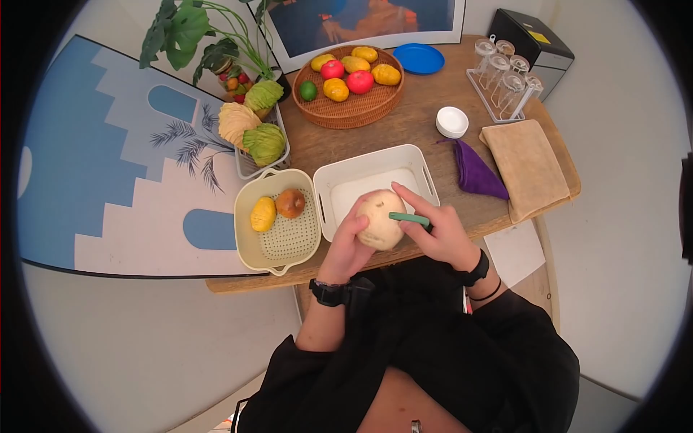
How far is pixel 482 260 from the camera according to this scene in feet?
1.00

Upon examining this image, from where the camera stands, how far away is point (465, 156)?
0.51 meters

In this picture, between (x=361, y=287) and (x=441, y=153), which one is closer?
(x=361, y=287)

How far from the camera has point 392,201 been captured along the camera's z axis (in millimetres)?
294

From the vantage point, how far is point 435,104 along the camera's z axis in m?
0.60

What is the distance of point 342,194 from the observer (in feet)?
1.85

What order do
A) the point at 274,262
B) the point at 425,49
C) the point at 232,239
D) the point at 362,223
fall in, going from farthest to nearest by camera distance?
1. the point at 425,49
2. the point at 274,262
3. the point at 232,239
4. the point at 362,223

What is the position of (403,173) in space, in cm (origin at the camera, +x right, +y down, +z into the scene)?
(11.5, -9.3, 55.9)

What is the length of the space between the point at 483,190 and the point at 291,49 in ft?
2.53

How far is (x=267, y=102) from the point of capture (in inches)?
19.88

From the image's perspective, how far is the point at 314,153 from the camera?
0.60 m

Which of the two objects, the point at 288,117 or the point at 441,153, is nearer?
the point at 441,153

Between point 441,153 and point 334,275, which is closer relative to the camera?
point 334,275

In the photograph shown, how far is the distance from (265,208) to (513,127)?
744 millimetres

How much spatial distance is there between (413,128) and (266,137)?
39.2 cm

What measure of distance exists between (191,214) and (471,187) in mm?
666

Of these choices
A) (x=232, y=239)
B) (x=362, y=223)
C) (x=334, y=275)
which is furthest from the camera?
(x=232, y=239)

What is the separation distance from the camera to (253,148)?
1.503 ft

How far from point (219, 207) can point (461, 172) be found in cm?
60.5

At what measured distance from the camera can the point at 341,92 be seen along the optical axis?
0.58 m

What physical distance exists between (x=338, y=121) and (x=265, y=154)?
8.76 inches

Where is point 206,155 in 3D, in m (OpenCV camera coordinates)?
(-0.394, -0.141, 0.465)

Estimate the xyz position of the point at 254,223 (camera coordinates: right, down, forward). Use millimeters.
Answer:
(-265, 35, 523)
